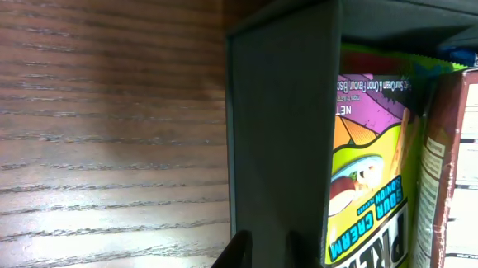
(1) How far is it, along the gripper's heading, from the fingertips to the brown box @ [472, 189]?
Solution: 47 mm
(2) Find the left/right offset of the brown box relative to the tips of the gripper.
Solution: Right 110 mm
